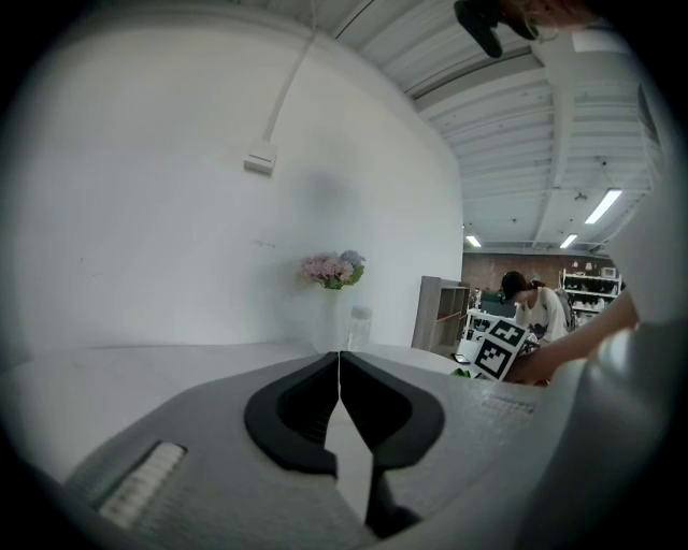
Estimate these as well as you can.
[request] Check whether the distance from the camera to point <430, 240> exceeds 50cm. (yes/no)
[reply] yes
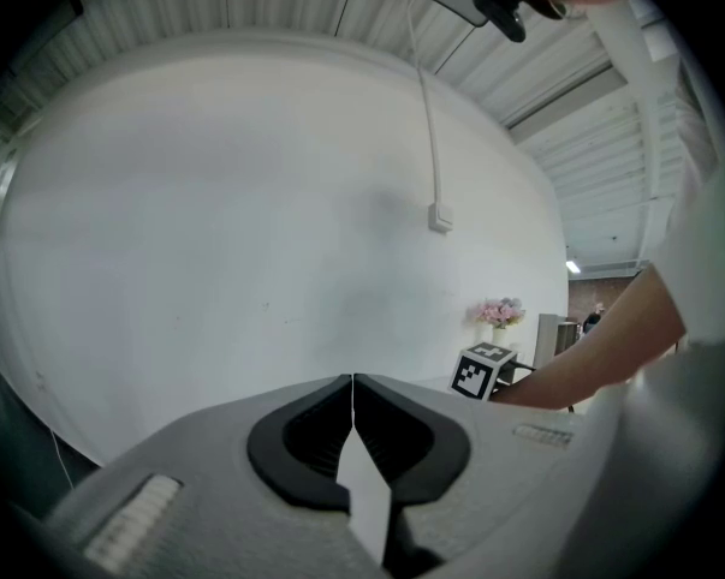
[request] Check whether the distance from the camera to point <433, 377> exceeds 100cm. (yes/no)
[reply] no
